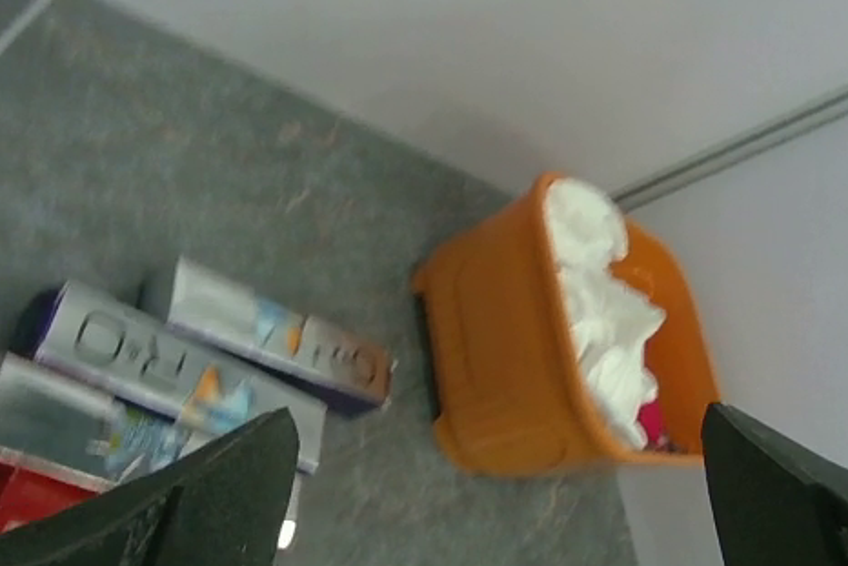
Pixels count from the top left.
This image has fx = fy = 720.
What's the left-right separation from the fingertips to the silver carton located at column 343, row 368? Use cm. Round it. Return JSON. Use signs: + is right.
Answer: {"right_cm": -12}
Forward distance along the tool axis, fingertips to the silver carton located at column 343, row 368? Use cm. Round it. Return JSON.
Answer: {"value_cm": 24}
